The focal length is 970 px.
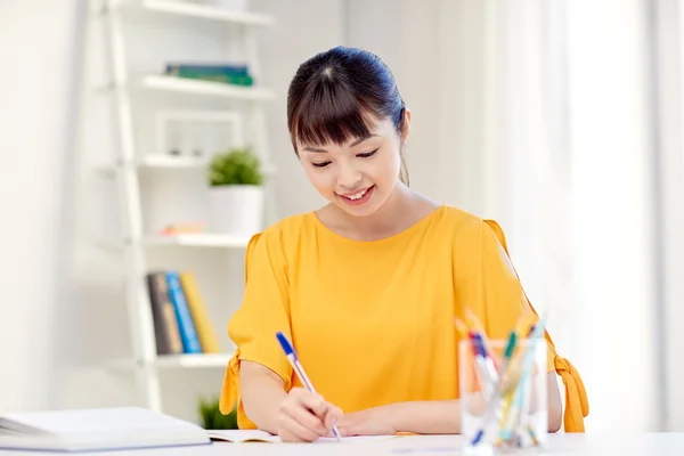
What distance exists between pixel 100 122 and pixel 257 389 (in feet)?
5.96

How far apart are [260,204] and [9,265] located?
0.78 meters

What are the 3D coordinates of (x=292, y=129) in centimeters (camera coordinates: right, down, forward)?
(-8, -16, 153)

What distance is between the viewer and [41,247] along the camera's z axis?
2949 mm

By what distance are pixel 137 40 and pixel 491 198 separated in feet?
4.18

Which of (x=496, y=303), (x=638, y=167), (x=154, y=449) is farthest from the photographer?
(x=638, y=167)

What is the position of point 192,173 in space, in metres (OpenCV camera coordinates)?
(-0.50, -0.18, 3.25)

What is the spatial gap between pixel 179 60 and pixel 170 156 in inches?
16.1

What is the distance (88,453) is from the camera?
1.06 metres

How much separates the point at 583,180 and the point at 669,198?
248 millimetres

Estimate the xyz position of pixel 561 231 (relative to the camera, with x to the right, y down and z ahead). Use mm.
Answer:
(582, 11, 2584)

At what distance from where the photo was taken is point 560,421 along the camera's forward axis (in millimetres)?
1442

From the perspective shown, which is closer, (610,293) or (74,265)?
(610,293)

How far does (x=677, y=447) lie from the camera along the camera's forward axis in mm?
1102

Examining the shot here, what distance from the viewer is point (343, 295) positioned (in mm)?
1641

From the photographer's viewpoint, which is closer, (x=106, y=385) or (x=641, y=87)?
(x=641, y=87)

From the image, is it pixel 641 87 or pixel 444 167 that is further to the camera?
pixel 444 167

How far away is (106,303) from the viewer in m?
3.06

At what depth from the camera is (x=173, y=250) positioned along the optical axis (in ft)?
10.5

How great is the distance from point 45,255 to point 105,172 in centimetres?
32

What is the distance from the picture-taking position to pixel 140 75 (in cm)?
316

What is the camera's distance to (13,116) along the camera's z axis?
2.93 meters

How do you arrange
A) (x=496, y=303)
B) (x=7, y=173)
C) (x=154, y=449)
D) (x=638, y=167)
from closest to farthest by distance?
(x=154, y=449) < (x=496, y=303) < (x=638, y=167) < (x=7, y=173)
